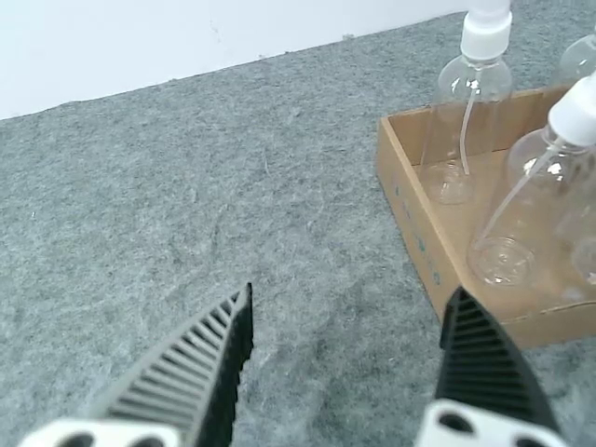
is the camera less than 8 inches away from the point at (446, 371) Yes
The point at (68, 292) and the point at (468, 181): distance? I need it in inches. 11 inches
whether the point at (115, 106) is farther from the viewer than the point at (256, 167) Yes
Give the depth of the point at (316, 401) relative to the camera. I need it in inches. 9 inches
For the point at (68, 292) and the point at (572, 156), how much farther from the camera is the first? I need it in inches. 4 inches
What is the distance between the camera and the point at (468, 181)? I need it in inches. 12 inches
